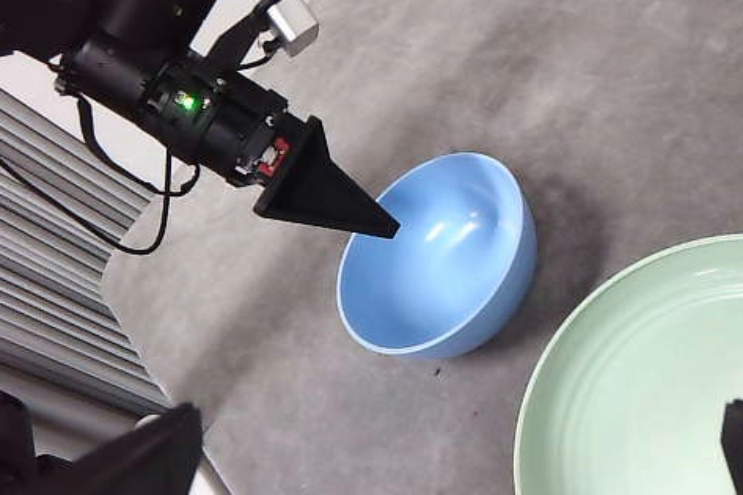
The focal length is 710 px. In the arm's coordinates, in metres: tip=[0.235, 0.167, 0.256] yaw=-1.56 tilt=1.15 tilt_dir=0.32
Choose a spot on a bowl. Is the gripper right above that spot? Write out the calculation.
Bowl: at (435, 258)
Going straight down, the gripper lands: below the image
Offset right in the image ~ -0.158 m
Offset up in the image ~ 0.242 m
Image right, in the arm's axes = (cos(yaw), sin(yaw)) = (cos(-1.56), sin(-1.56)) = (0.011, -1.000)
Image up, in the arm's axes = (-sin(yaw), cos(yaw)) = (1.000, 0.011)
Move = offset right * image right + offset up * image up = -0.158 * (0.011, -1.000) + 0.242 * (1.000, 0.011) = (0.240, 0.161) m
Target = tip + move = (0.235, 0.167) + (0.240, 0.161) = (0.475, 0.328) m
Distance to move = sqrt(0.240**2 + 0.161**2) = 0.289 m
Lined up (within 0.02 m)? 0.289 >= 0.02, so no
